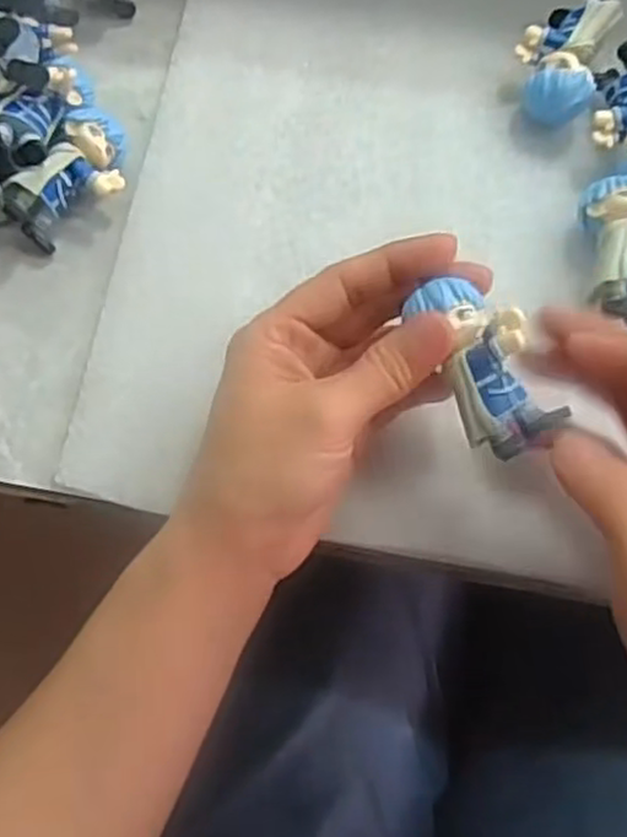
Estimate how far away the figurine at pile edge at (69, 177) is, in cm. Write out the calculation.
Edge pixels: (20, 228), (120, 127)
Actual size ≈ 6.0 cm
Apparent size = √((120 - 20)² + (228 - 127)²) = 142 px
Focal length ≈ 820 px
Depth = focal length · actual size / apparent size = 820 · 6.0 / 142 = 34.6 cm
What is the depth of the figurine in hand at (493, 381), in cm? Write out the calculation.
Edge pixels: (438, 276), (532, 448)
Actual size ≈ 6.4 cm
Apparent size = √((532 - 438)² + (448 - 276)²) = 196 px
Depth = focal length · actual size / apparent size = 820 · 6.4 / 196 = 26.8 cm
